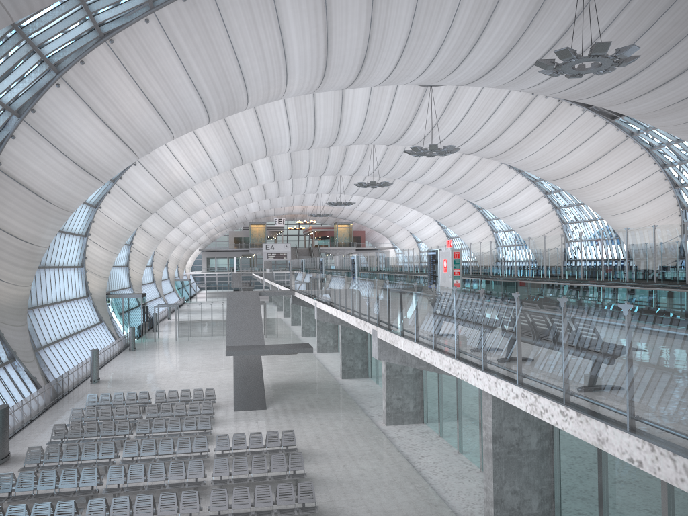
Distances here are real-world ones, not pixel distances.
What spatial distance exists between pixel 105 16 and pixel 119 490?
16161 millimetres

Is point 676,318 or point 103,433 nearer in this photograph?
point 676,318

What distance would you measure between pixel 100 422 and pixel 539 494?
16.5m

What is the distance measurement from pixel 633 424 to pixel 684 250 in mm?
9320

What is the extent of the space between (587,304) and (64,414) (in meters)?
25.8

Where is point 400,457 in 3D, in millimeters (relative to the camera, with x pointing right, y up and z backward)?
(1872, -6568, -19644)

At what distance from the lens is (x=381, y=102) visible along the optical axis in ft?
146

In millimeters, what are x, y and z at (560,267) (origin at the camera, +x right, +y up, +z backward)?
(6331, -266, -17464)

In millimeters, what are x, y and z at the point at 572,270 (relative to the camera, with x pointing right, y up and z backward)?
(6445, -351, -16836)

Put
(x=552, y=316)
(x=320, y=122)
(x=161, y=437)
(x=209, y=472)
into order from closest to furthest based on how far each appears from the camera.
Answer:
1. (x=552, y=316)
2. (x=209, y=472)
3. (x=161, y=437)
4. (x=320, y=122)

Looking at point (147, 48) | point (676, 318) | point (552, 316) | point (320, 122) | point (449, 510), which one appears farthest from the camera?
point (320, 122)

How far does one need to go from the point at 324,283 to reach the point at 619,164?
125ft

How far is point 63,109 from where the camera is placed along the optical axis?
24301 millimetres

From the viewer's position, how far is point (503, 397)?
7199mm

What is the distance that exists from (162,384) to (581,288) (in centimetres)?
2476

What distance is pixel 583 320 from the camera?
551 centimetres

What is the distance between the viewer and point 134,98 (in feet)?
84.3

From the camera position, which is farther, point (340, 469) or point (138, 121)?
point (138, 121)

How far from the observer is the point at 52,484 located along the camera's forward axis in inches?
633

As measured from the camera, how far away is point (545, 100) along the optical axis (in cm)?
4518

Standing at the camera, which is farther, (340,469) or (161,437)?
(161,437)

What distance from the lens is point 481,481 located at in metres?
17.6

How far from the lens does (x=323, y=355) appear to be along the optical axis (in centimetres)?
4257
